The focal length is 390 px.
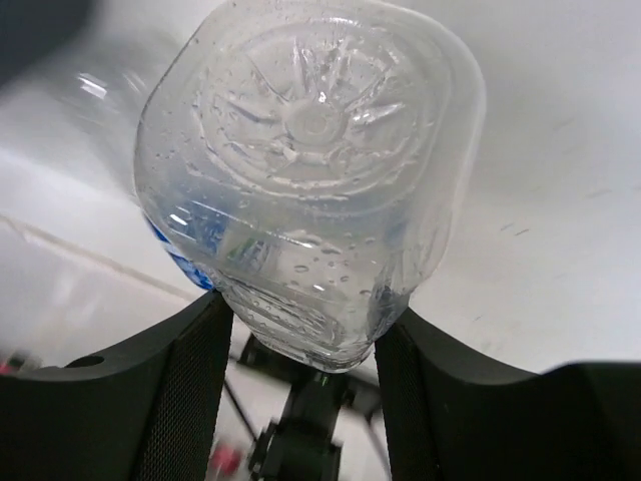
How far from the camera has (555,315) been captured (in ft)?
1.00

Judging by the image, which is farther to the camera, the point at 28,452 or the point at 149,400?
the point at 149,400

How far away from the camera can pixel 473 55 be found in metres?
0.19

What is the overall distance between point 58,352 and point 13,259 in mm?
317

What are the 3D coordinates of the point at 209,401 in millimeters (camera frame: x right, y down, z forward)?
(-32, 45, 114)

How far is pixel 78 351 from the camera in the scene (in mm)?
682

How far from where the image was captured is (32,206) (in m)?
0.39

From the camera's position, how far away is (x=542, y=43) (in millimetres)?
180

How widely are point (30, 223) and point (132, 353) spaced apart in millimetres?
435

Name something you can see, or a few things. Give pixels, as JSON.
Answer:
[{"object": "clear labelled bottle", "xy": [310, 170]}]

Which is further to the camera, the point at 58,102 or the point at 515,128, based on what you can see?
the point at 58,102

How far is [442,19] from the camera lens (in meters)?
0.18

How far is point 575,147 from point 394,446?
19.2 cm

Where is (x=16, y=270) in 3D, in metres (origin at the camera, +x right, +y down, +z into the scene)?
(-0.394, 0.031, 0.502)

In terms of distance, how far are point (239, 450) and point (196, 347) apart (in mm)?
862

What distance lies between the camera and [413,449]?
0.267ft

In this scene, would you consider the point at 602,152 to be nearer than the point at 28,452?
No

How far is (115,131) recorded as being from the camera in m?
0.29
